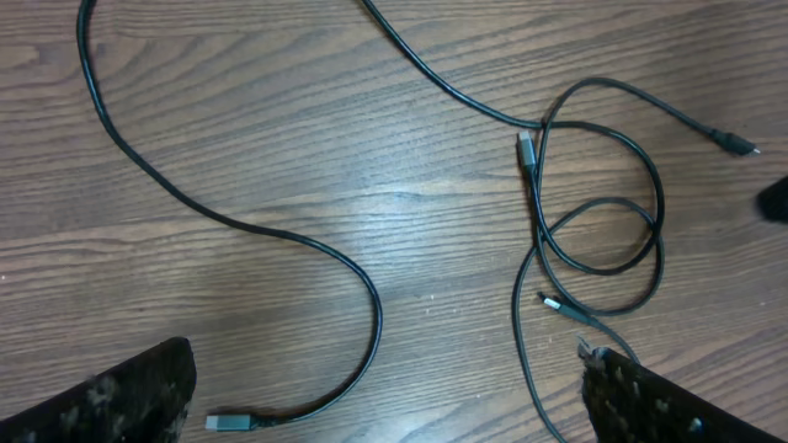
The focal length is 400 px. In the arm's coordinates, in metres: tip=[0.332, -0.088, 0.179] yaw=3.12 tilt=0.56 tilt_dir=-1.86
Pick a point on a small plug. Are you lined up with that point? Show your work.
Small plug: at (740, 147)
Going straight down, the gripper lands at: (348, 292)
Offset right in the image ≈ 0.325 m
Offset up in the image ≈ 0.121 m
Image right, in the arm's axes = (cos(yaw), sin(yaw)) = (cos(3.12), sin(3.12)) = (-1.000, 0.022)
Image up, in the arm's axes = (-sin(yaw), cos(yaw)) = (-0.022, -1.000)
Move = offset right × image right + offset up × image up = 0.325 × (-1.000, 0.022) + 0.121 × (-0.022, -1.000) = (-0.328, -0.114) m
Target = tip + move = (0.332, -0.088) + (-0.328, -0.114) = (0.004, -0.202) m
Length of the move = √((-0.328)² + (-0.114)²) = 0.347 m
Lined up (within 0.02 m)? 0.347 ≥ 0.02, so no
